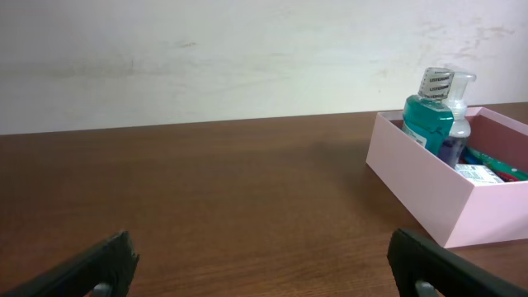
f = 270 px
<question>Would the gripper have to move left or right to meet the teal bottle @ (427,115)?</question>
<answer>For the teal bottle @ (427,115), it's right.</answer>
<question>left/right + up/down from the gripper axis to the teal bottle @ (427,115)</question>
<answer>Go 7.9 inches to the right and 1.4 inches down.</answer>
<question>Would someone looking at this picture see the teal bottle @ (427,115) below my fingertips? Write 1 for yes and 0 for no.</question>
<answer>0.</answer>
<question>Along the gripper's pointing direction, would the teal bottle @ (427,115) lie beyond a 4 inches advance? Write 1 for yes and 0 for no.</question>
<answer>1</answer>
